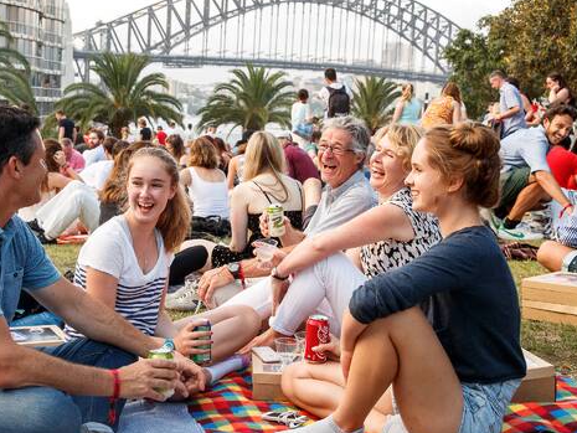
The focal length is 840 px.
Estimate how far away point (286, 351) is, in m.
4.453
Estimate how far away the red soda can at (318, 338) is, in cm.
400.0
